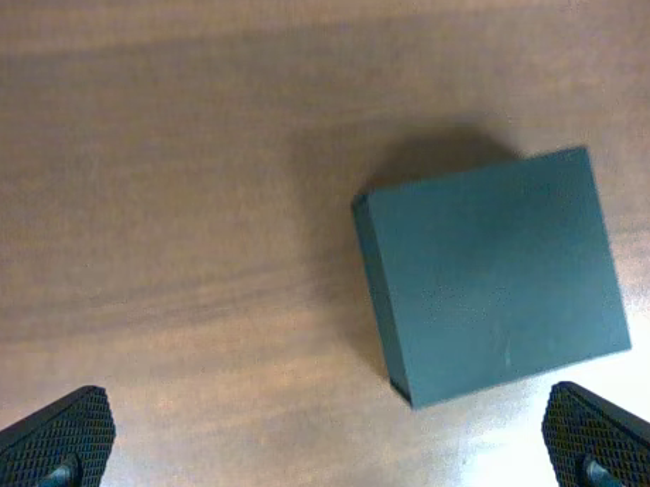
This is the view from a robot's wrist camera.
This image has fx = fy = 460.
Query: Tell me how far into the scene point (459, 150) sits, measured from the camera. [cm]
Result: Around 47.0 centimetres.
Query: depth from camera for point (12, 59)
[cm]
Result: Somewhere near 42.8 centimetres.
Query: Straight-line distance, point (283, 347) to point (339, 335), in cm?
Result: About 5.6 centimetres.
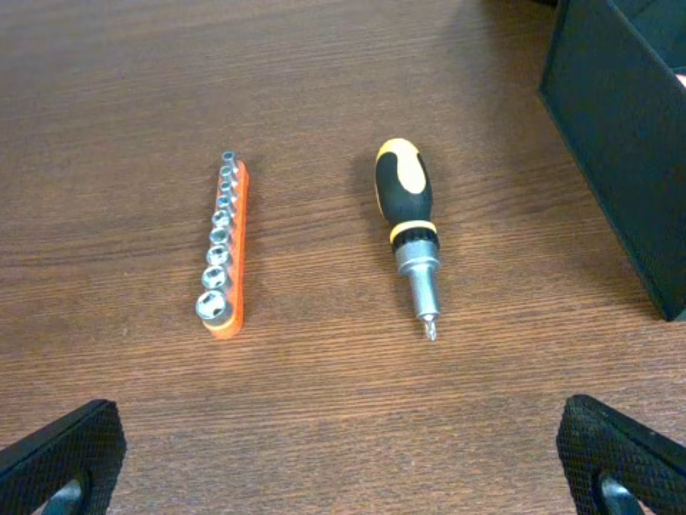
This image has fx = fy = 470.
Query: Tell me how far into the scene point (210, 344) sits, measured from the camera. [cm]
Result: Around 23.9 centimetres.
Query: depth from camera for point (283, 198)
[cm]
Result: Somewhere near 29.1 centimetres.
Query: Straight-line distance, point (25, 195) to point (482, 364), in cm?
Result: About 32.2 centimetres.
